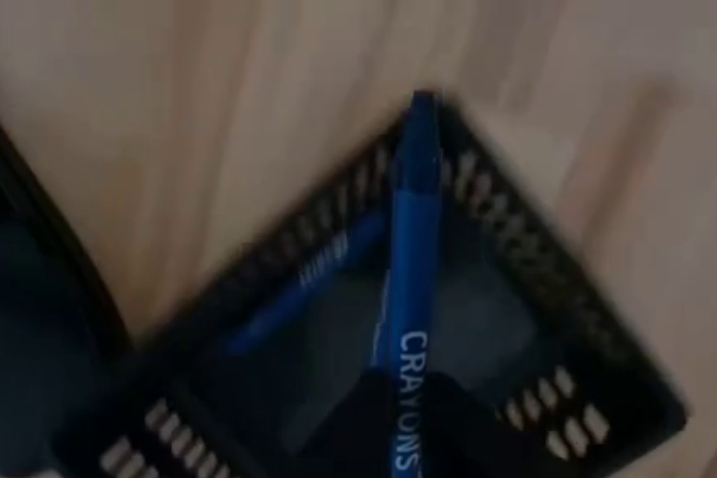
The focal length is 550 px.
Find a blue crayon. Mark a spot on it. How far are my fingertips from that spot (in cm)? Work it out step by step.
Where the fingertips would meet: pixel (414, 403), depth ≈ 11.0 cm
Blue crayon: pixel (354, 241), depth ≈ 18.5 cm
Forward = object depth - fingertip depth = 18.5 - 11.0 = 7.5 cm
Right of the fingertips ≈ -1.3 cm
Down from the fingertips ≈ -4.2 cm
Distance = √(forward² + right² + down²) = √(7.5² + (-1.3)² + (-4.2)²) = 8.7 cm
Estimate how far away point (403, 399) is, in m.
0.097
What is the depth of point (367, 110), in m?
0.181
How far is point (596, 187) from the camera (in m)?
0.184
